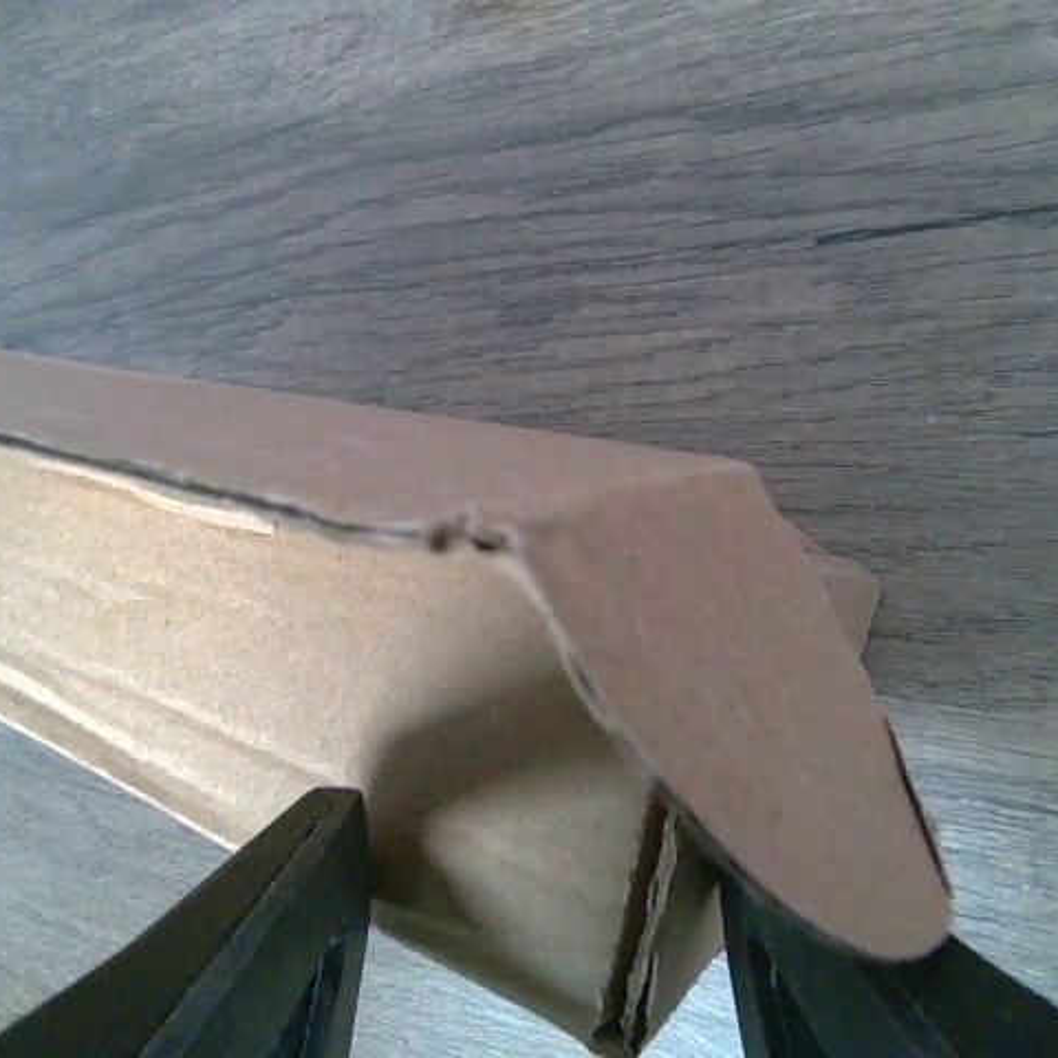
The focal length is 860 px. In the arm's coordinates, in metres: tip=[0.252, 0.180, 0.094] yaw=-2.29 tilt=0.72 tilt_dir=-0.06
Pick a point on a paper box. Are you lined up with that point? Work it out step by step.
Paper box: pixel (243, 596)
Where the gripper would land, going straight down: (545, 839)
Error right in the image ≈ -0.037 m
Error up in the image ≈ 0.027 m
Image right, in the arm's axes = (cos(yaw), sin(yaw)) = (cos(-2.29), sin(-2.29)) = (-0.659, -0.752)
Image up, in the arm's axes = (-sin(yaw), cos(yaw)) = (0.752, -0.659)
Move = error right * image right + error up * image up = -0.037 * (-0.659, -0.752) + 0.027 * (0.752, -0.659) = (0.045, 0.010) m
New position = tip + move = (0.252, 0.180) + (0.045, 0.010) = (0.297, 0.190) m
Length of the move = sqrt(0.045^2 + 0.010^2) = 0.046 m
Lined up (within 0.02 m)? 0.046 >= 0.02, so no
